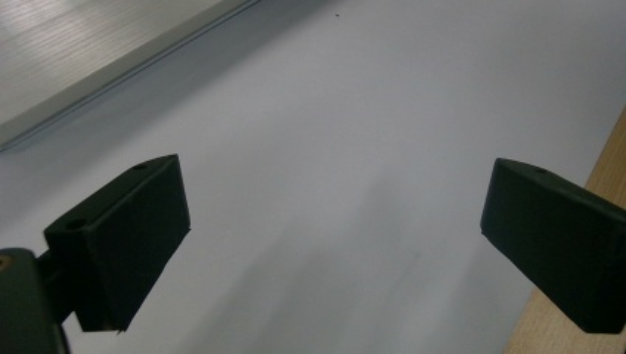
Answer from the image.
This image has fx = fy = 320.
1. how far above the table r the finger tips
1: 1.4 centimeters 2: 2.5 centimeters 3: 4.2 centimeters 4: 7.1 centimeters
3: 4.2 centimeters
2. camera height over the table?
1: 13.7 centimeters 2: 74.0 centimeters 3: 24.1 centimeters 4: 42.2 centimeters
1: 13.7 centimeters
